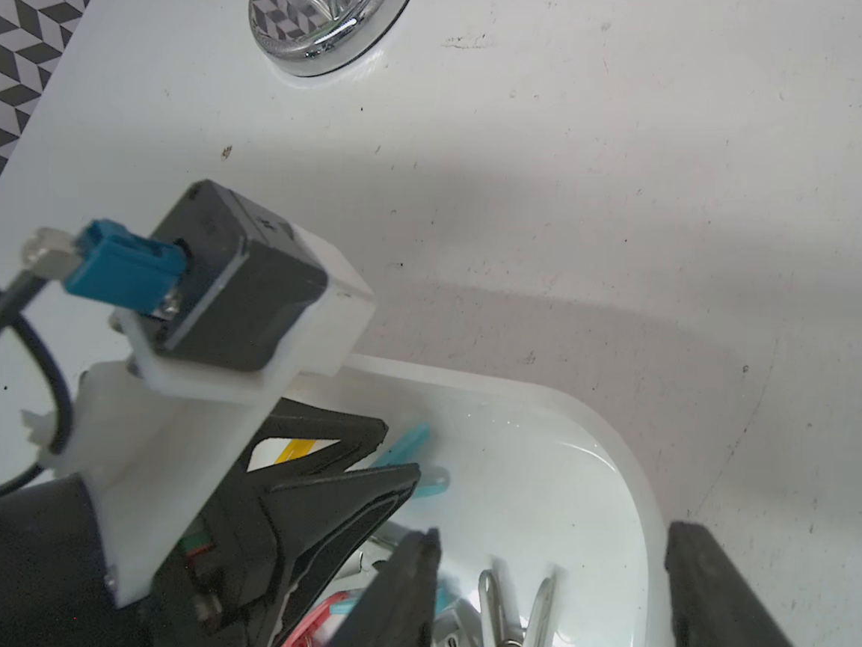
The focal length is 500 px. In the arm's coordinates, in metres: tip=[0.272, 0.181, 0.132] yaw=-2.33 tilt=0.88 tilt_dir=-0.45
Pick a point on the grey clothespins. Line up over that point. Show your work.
Grey clothespins: pixel (490, 617)
Going straight down, the gripper lands at: (628, 498)
Gap right in the picture ≈ -0.058 m
Gap up in the picture ≈ -0.043 m
Picture right, in the arm's axes = (cos(yaw), sin(yaw)) = (cos(-2.33), sin(-2.33)) = (-0.688, -0.725)
Picture up, in the arm's axes = (-sin(yaw), cos(yaw)) = (0.725, -0.688)
Move = gap right * picture right + gap up * picture up = -0.058 * (-0.688, -0.725) + (-0.043) * (0.725, -0.688) = (0.009, 0.072) m
New position = tip + move = (0.272, 0.181) + (0.009, 0.072) = (0.281, 0.253) m
Distance to move = sqrt(0.009^2 + 0.072^2) = 0.073 m
Already lined up (within 0.02 m)? 0.073 >= 0.02, so no
